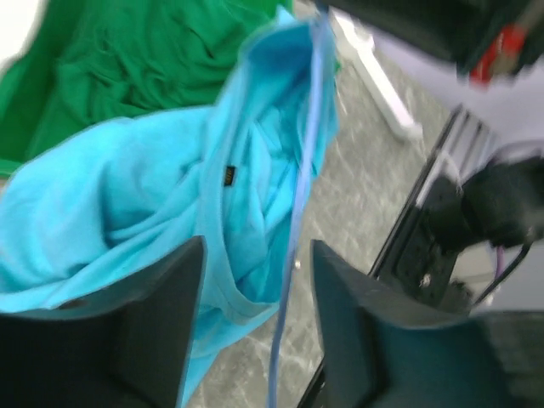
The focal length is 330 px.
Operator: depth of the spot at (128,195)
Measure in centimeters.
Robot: approximately 23.7 cm
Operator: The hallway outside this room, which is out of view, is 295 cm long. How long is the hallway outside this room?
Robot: 295 cm
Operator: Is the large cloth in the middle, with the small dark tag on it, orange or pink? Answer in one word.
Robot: Neither
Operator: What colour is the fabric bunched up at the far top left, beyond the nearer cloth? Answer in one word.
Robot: Green
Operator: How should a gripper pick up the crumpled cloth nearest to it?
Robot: Pinch a raised fold gently and lift slowly so the fabric doesn't slip or snag.
